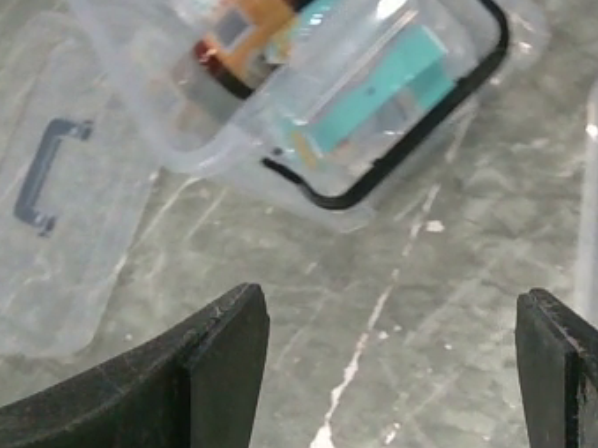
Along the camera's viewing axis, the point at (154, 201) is 18.2 inches out.
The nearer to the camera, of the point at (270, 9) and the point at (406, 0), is the point at (406, 0).
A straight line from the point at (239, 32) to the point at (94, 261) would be 7.3 inches long.
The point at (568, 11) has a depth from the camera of 12.9 inches.
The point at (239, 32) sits 15.4 inches from the camera.
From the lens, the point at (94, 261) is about 18.8 inches away.
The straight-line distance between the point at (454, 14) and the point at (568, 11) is 3.1 inches.
